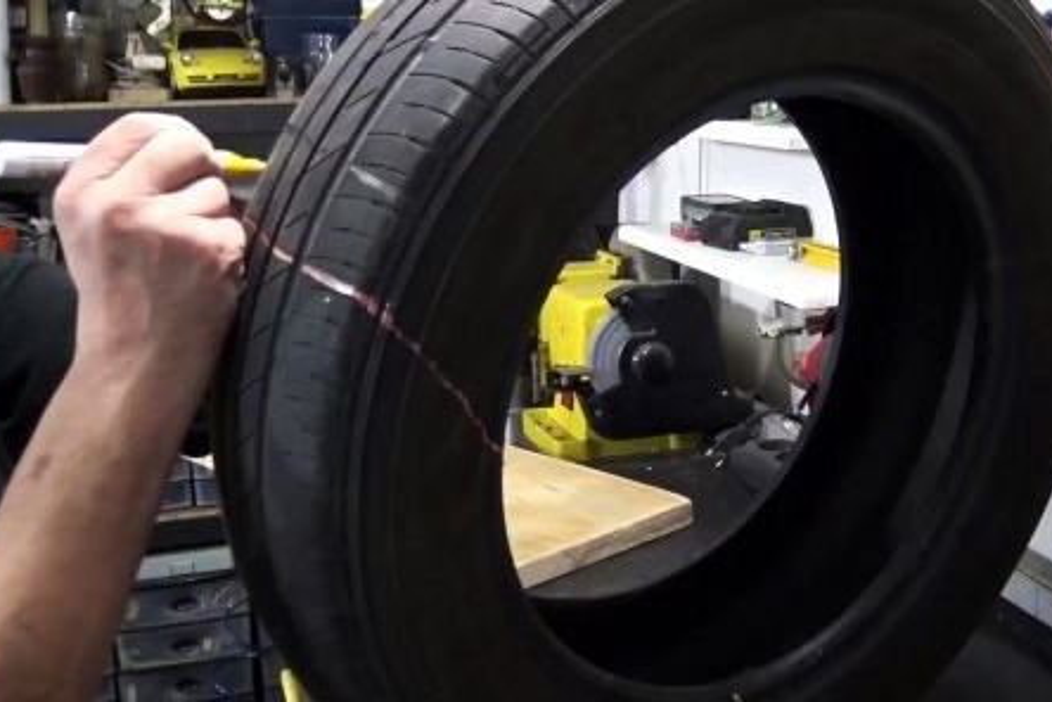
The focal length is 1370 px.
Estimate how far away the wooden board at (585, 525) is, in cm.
137.7
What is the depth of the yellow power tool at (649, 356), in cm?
168.6
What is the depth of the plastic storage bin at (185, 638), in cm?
220.7
